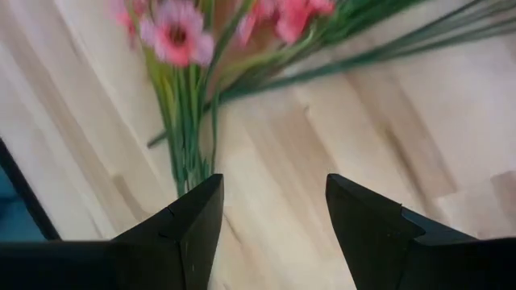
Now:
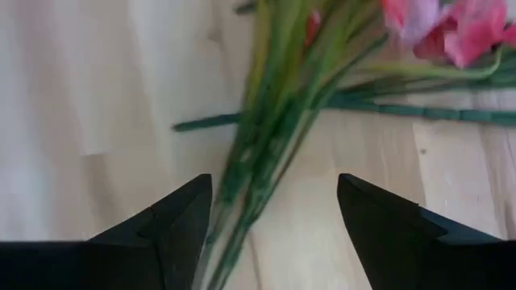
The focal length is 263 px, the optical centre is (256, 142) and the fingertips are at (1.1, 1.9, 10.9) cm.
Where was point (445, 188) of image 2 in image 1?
[334, 128]
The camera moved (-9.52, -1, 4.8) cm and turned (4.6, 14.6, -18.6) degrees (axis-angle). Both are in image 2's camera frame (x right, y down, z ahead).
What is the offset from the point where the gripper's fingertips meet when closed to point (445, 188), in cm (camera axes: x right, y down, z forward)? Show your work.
In image 1: (334, 128)
Lens distortion: small
Without the rotation = (334, 128) rotated by (-4.6, -14.6, 18.6) degrees = (263, 163)
Shift in x = 263 - 445 = -182 px
Pixels from centre = 263 - 256 = 7 px
Depth = (focal length · move right - pixels from centre · move ahead) / shift = (263 · (-9.52) - 7 · 4.8) / (-182) = (-2503.76 - 33.6) / (-182) = -2537.36 / (-182) = 13.9 cm
Right of the camera ≈ 10.2 cm
Down from the camera ≈ 2.5 cm
Offset = (right, down, depth) - fingertips = (10.2, 2.5, 13.9) - (1.1, 1.9, 10.9) = (9.1, 0.6, 3.0) cm
Would the fingertips close on that exact spot? no
